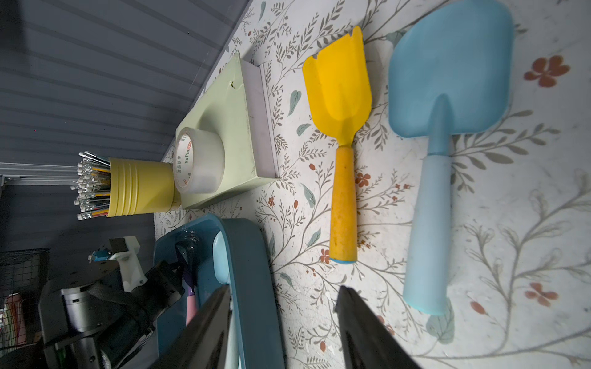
### If the yellow shovel at 342,143 were moved farther out on its current side of the gripper, which way would it go in the image, right or left?
Right

### Which way would a fan aimed from the yellow shovel at 342,143 at the light blue shovel at 441,127 push the air, right or left as seen by the camera?
Right

